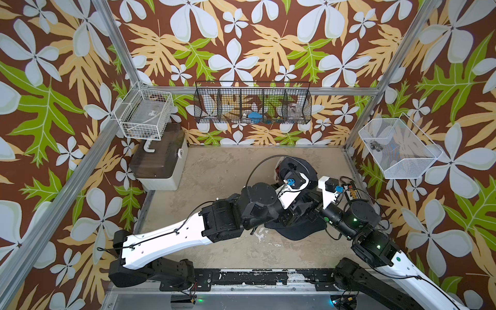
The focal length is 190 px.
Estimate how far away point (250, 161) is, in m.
1.167
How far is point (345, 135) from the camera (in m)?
1.206
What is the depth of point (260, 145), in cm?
127.8
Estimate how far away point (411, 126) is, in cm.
77.2
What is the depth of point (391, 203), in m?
0.880
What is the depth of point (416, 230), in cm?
74.6
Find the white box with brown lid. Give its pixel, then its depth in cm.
(156, 164), 93.6 cm
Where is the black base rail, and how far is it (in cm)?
(323, 279), 75.8 cm
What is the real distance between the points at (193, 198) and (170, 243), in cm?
61.9
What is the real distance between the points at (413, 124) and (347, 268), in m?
0.620
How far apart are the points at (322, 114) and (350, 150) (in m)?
0.369
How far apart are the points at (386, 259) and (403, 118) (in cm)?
64.9
